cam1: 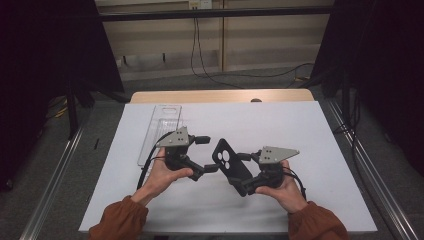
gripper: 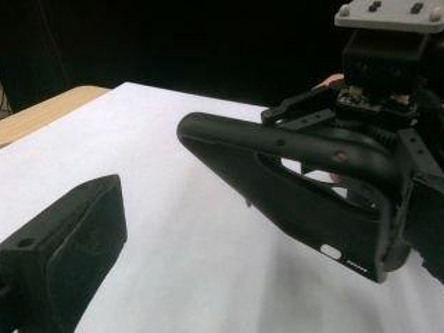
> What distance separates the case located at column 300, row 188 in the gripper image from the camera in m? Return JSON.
{"estimate_m": 0.130}
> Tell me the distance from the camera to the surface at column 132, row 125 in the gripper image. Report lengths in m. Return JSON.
{"estimate_m": 0.444}
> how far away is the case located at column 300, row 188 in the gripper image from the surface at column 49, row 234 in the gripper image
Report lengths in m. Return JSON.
{"estimate_m": 0.096}
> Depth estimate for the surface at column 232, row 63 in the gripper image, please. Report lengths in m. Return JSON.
{"estimate_m": 1.020}
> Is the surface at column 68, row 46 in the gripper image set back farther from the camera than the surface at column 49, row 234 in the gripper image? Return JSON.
{"estimate": true}
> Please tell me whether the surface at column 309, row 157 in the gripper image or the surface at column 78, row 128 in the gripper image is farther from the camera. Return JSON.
{"estimate": "surface at column 78, row 128 in the gripper image"}
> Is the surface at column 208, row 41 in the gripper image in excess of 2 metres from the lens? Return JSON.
{"estimate": false}
